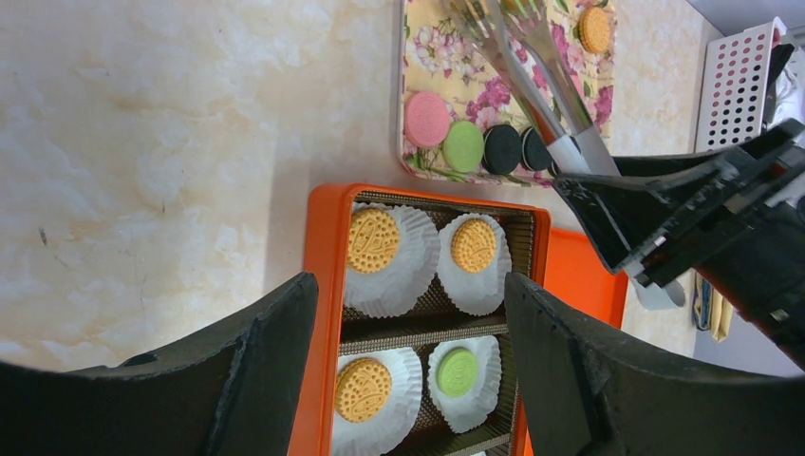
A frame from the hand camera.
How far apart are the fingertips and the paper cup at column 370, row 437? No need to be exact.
227mm.
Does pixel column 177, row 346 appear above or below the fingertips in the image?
Below.
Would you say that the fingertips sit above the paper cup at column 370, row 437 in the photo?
Yes.
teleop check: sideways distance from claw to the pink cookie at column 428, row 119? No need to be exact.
Right 15mm.
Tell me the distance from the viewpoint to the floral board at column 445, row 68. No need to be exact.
347mm.
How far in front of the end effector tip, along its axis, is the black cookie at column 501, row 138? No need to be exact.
226mm.
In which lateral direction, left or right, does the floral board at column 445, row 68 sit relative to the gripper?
Right.
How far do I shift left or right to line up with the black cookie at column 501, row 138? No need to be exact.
Right 84mm.
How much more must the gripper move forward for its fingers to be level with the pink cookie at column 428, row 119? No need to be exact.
202mm.
